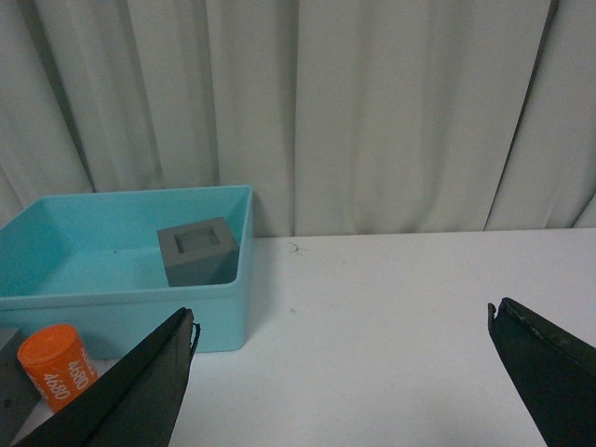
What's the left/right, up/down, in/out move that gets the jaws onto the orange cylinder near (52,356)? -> left: 22.1 centimeters, then down: 18.5 centimeters, then forward: 14.3 centimeters
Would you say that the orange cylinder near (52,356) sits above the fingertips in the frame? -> no
